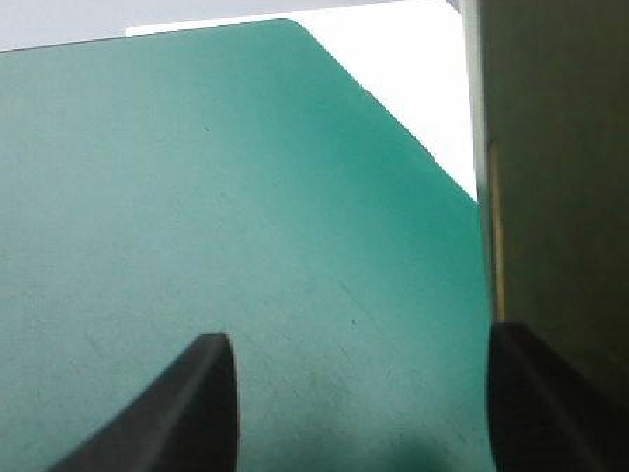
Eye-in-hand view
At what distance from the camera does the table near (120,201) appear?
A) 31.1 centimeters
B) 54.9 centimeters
B
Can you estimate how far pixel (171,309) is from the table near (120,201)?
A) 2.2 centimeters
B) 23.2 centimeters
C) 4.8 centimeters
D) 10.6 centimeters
D
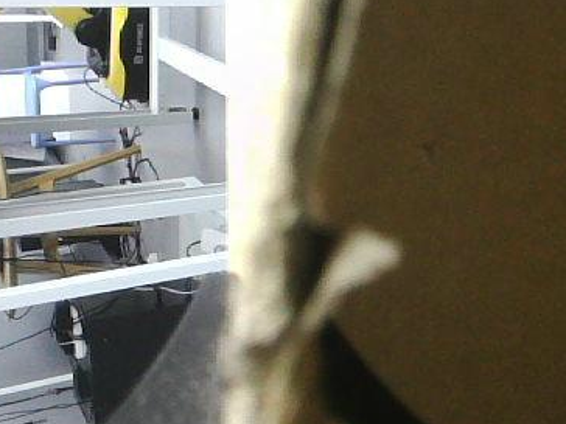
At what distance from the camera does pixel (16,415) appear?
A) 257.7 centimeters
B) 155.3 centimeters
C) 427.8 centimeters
A
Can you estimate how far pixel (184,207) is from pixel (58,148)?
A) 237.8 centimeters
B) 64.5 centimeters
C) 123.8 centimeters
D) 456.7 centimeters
C
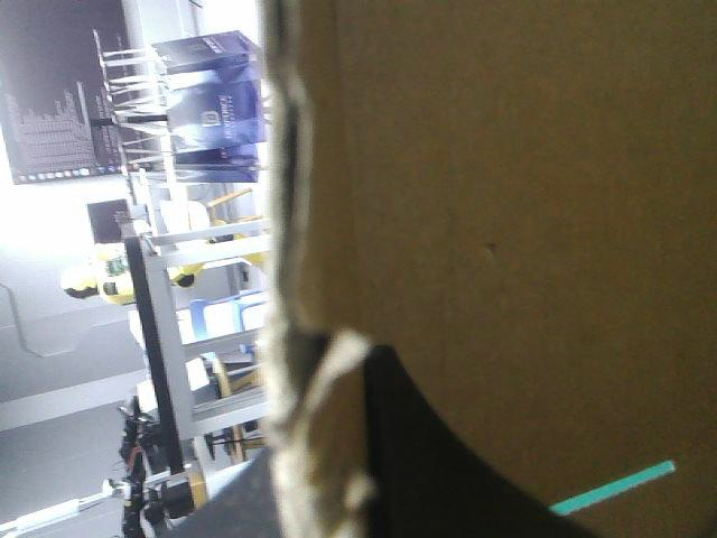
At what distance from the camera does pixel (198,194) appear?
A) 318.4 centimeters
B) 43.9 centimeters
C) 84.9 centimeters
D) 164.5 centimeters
A
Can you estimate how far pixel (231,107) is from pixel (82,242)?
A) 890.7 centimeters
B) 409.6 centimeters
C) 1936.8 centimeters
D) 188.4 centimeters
D
